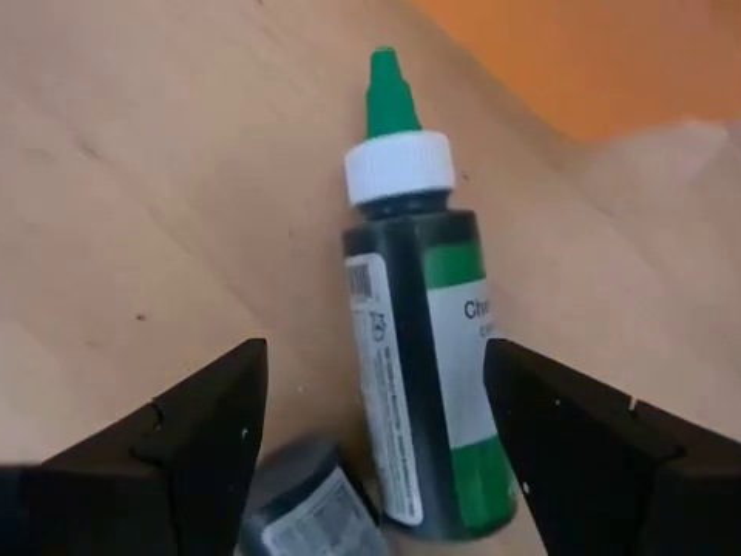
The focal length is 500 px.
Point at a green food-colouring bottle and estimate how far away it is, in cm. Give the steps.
Position in the image: (423, 363)
Opposite edges: (350, 305), (485, 285)
Span in the image = √((485 − 350)² + (305 − 285)²) = 136 px
Actual span ≈ 3.2 cm
Distance from the camera = focal length × actual span ÷ span in the image = 500 × 3.2 ÷ 136 = 11.8 cm
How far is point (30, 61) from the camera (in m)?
0.14
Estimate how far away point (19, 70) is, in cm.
13.8
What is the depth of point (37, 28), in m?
0.14
